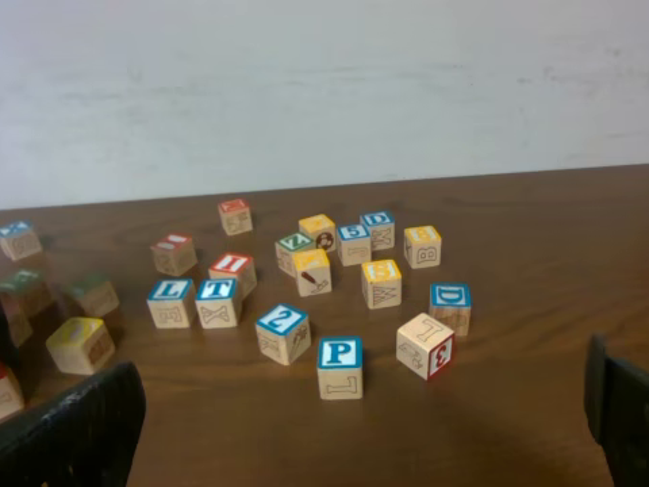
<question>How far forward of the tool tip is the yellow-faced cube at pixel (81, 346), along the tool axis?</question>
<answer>180mm</answer>
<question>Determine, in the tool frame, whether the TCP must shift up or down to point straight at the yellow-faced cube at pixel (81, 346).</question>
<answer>down</answer>
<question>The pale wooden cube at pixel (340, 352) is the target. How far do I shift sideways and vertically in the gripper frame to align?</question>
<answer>left: 15mm, down: 122mm</answer>
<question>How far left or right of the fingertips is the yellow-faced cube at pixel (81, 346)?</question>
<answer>left: 202mm</answer>
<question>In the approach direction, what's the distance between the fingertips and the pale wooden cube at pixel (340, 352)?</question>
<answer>170mm</answer>
